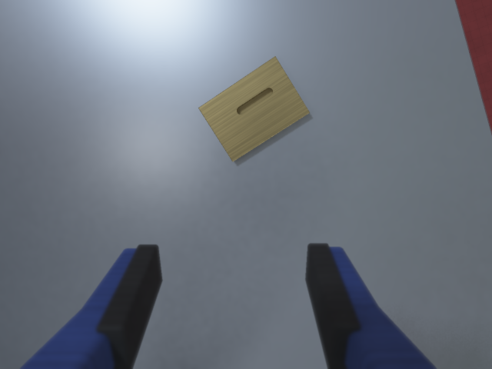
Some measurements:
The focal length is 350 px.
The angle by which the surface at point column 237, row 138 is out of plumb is 90 degrees.
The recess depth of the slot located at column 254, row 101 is 0.6 centimeters.
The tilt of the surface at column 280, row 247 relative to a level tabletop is 0 degrees.
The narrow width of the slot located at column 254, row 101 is 0.7 centimeters.
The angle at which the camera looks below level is 81 degrees.
